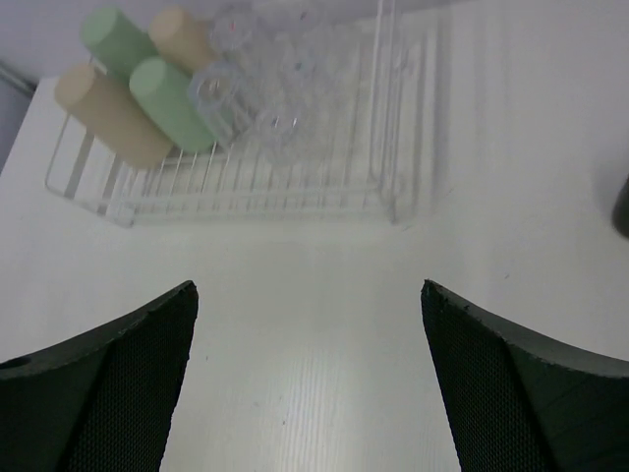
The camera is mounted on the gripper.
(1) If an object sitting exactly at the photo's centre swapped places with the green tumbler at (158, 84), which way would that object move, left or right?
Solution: left
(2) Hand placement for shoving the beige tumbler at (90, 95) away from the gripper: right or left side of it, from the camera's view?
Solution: right
